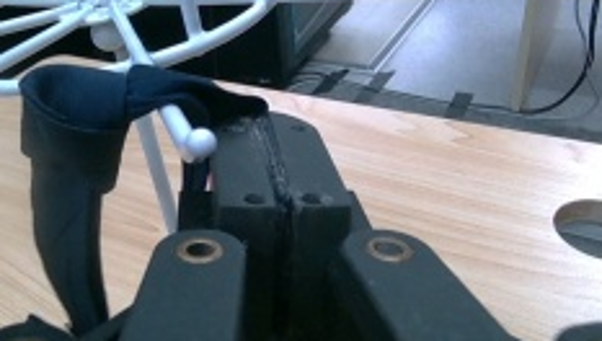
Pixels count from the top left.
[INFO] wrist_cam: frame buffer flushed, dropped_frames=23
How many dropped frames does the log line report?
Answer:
The log line reports 23 dropped frames.
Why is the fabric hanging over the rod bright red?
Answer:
It isn't red; it's dark, nearly black.
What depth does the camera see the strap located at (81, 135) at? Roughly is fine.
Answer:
Approx. 10 cm.
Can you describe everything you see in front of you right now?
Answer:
A dark gripper is closed on a piece of dark fabric that drapes over a white rod with a rounded tip. The rod belongs to a white rack standing on a light wood-grain tabletop. Beyond the table there is a pale floor with cables and strips of dark tape.
